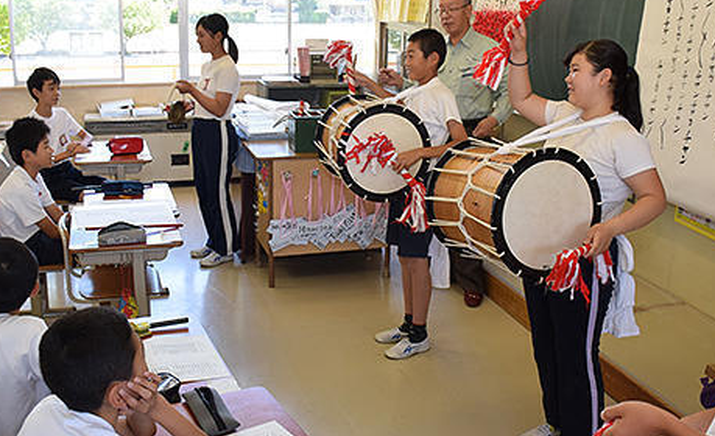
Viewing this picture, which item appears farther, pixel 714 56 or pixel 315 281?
pixel 315 281

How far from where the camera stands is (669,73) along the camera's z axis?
10.4ft

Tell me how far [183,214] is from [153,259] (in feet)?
9.45

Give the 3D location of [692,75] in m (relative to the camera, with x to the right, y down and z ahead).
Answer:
(1.37, -0.58, 3.05)

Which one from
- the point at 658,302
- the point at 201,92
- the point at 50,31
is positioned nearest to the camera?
the point at 658,302

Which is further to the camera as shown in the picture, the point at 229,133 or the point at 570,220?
the point at 229,133

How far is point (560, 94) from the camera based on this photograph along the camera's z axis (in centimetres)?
407

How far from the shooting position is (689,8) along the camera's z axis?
10.0 ft

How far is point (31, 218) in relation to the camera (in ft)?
12.0

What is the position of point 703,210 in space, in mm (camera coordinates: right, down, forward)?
(1405, -29, 3045)

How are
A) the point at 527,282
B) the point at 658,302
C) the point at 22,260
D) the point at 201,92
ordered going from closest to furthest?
the point at 22,260
the point at 527,282
the point at 658,302
the point at 201,92

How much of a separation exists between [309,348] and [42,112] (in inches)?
91.0

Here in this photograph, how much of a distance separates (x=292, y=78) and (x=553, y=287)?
4.49m

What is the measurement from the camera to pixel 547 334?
3.00 m

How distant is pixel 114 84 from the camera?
6.80 m

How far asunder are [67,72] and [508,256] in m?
5.41

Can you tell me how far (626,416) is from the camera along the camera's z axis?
4.24 ft

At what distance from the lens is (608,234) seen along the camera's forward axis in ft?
8.07

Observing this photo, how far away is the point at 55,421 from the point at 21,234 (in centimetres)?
239

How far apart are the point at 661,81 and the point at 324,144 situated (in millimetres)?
1726

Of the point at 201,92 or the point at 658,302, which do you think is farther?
the point at 201,92

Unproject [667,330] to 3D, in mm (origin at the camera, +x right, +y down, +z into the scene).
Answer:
(1389, 505, 3375)

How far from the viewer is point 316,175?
4.75 meters
